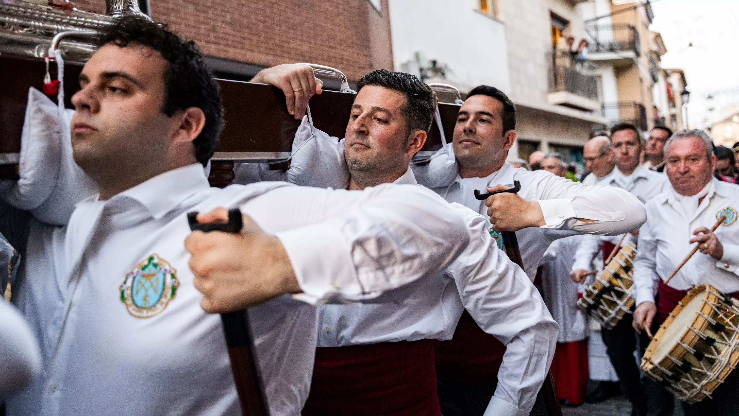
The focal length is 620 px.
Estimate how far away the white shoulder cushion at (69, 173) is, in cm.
142.0
